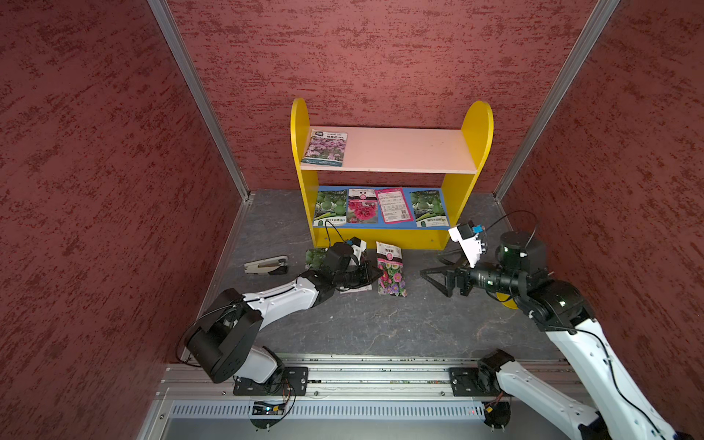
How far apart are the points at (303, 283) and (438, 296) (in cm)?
52.6
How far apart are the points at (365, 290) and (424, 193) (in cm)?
43.1
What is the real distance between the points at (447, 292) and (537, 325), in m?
0.158
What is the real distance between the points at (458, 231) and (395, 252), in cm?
37.9
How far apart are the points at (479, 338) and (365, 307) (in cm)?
37.2
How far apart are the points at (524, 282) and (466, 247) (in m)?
0.120
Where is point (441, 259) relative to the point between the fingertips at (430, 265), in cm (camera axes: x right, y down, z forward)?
3.5, -0.8, 3.0
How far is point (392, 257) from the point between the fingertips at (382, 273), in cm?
8.1
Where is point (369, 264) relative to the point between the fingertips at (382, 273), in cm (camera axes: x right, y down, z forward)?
-4.4, -4.2, -7.6
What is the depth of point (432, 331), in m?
0.851
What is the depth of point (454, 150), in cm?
78.7
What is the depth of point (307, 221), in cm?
91.2
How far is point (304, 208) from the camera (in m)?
0.868
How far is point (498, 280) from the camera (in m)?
0.526
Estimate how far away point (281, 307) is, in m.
0.523
